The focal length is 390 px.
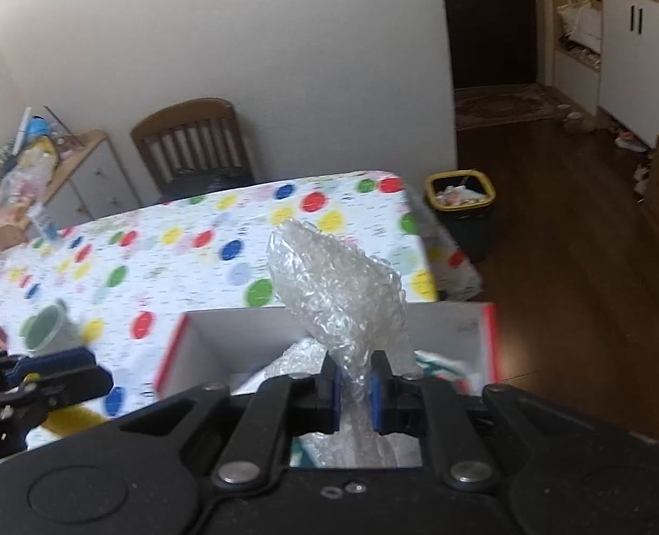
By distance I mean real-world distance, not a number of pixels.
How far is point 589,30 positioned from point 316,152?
2052mm

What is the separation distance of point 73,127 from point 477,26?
2.538 metres

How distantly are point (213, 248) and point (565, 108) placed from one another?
2.457 m

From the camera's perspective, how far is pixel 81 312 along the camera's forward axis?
56.6 cm

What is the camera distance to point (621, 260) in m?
1.256

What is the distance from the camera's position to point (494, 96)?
2459 millimetres

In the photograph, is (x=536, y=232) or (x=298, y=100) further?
(x=536, y=232)

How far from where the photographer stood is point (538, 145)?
6.404 ft

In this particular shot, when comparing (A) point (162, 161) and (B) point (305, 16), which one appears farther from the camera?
(A) point (162, 161)

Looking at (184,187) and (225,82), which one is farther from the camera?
(184,187)

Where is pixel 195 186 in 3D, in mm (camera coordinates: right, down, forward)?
(-457, -272, 1272)

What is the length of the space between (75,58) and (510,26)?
8.821 ft

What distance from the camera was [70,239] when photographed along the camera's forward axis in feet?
2.492

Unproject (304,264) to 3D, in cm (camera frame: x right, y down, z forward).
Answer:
(-0.9, -0.1, 14.5)

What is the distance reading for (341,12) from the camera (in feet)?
3.387

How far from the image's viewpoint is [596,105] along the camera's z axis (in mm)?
1891

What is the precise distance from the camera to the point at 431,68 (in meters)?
1.155

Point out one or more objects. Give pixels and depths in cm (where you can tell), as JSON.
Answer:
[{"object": "chair", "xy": [191, 145], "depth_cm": 132.6}, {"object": "bin", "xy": [464, 208], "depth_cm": 127.4}, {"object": "green cup", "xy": [46, 332]}]
